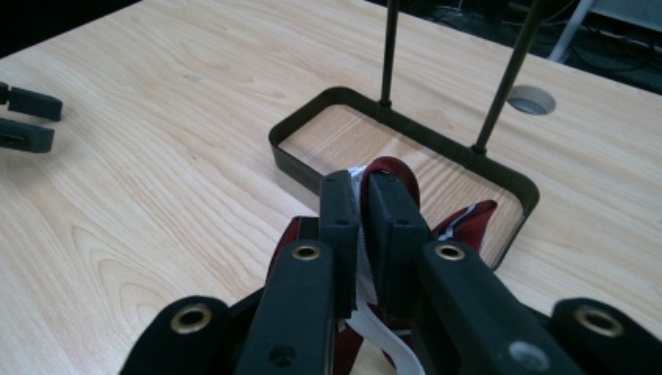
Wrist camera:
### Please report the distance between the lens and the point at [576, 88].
about 14.1 inches

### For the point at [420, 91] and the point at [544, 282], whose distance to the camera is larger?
the point at [420, 91]

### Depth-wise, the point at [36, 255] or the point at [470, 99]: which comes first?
the point at [36, 255]

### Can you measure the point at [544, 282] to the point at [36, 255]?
about 14.5 inches

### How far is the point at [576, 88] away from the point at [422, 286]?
about 15.5 inches

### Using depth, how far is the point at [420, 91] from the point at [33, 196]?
about 14.8 inches

